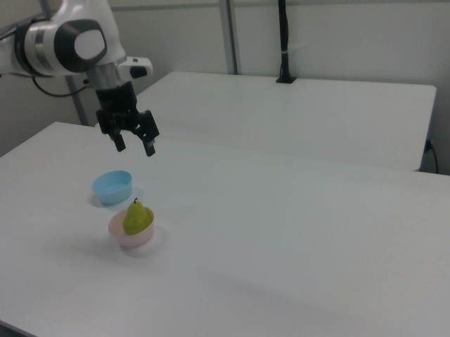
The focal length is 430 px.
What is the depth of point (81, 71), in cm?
76.1
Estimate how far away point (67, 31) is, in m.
0.720
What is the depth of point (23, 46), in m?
0.745
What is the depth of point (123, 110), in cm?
87.9
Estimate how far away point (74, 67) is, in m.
0.744
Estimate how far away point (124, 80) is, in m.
0.851
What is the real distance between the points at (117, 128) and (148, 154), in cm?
9.6
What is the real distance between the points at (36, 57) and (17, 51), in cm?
4.5
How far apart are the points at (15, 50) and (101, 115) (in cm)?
23.1
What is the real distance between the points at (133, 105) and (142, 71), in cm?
7.6
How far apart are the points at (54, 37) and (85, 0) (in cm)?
10.3
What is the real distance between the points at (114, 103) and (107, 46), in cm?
11.4
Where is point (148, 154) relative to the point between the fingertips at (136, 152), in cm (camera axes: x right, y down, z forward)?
3.4, 0.6, -3.7
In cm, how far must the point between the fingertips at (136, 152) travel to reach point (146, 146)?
5.7
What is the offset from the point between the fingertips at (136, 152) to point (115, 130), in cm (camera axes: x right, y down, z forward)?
-4.1, -4.7, -2.2
